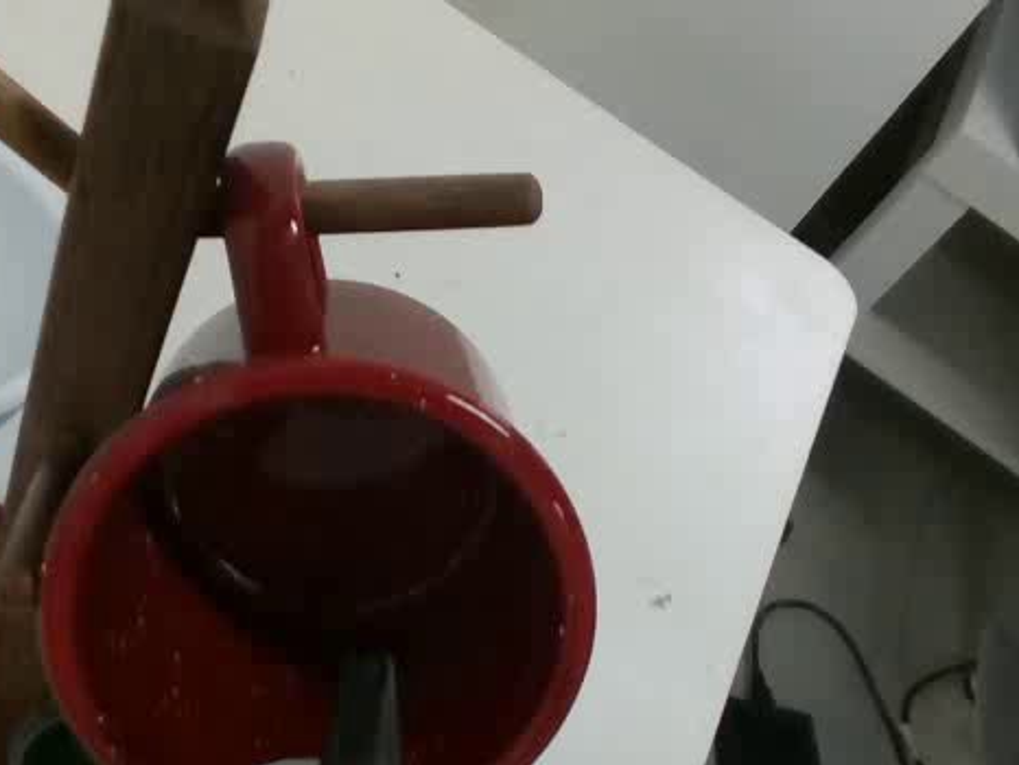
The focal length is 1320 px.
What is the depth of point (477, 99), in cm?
71.6
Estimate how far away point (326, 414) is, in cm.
31.1
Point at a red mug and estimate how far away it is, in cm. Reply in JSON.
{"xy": [342, 475], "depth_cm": 31.8}
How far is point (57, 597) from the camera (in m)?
0.229
